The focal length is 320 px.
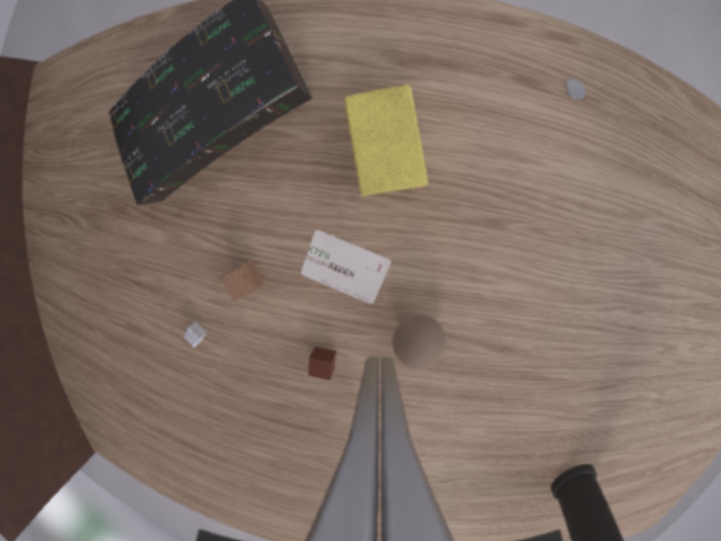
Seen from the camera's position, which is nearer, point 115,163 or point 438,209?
point 438,209

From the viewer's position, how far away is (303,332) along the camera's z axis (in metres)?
0.37

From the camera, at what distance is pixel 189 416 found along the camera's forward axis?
462 mm

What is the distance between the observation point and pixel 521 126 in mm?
266

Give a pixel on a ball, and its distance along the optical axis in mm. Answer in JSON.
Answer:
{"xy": [419, 341], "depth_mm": 291}

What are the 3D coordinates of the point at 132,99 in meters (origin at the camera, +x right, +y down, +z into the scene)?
(-0.273, -0.194, 0.266)

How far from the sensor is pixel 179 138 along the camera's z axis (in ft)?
0.89

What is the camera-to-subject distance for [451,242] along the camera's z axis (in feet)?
1.02

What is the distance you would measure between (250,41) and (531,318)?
0.42 m

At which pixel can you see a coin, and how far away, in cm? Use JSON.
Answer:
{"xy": [575, 89], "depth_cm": 23.9}

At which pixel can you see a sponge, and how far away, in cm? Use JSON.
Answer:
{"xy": [386, 139], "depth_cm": 25.6}

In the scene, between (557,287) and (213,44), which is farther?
(557,287)

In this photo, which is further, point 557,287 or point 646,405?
point 646,405

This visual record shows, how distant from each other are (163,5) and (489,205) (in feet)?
6.14

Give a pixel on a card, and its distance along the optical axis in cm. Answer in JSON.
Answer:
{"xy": [345, 267], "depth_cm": 33.5}

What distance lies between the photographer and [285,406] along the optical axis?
0.41 m

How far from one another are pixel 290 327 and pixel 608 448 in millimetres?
566

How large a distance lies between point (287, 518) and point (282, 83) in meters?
0.76

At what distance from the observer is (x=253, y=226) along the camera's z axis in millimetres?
339

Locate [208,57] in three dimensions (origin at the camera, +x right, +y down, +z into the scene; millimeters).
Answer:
(-159, -211, 243)

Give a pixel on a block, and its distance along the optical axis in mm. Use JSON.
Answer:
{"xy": [242, 280], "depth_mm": 325}

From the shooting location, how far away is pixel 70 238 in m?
0.40

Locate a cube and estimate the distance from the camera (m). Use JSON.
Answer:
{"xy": [322, 363], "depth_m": 0.346}
